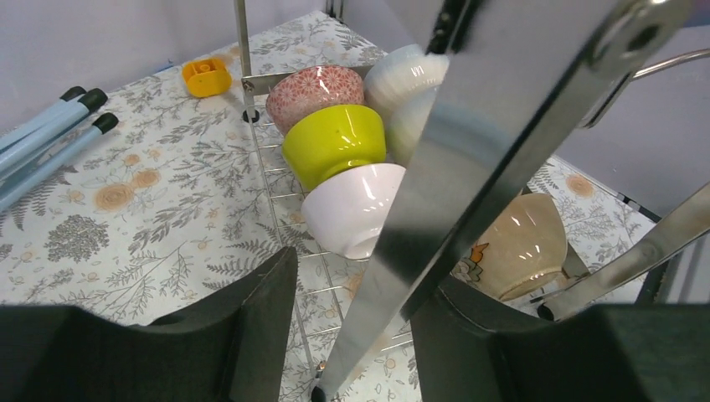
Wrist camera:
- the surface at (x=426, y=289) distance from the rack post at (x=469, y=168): 4.4cm
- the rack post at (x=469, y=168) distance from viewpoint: 6.1cm
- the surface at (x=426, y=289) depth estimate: 9.5cm
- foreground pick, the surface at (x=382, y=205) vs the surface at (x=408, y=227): The surface at (x=408, y=227)
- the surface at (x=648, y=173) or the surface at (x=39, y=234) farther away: The surface at (x=648, y=173)
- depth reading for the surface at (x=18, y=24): 40.7cm
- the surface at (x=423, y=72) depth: 39.8cm
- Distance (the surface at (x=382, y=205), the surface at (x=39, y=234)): 36.7cm
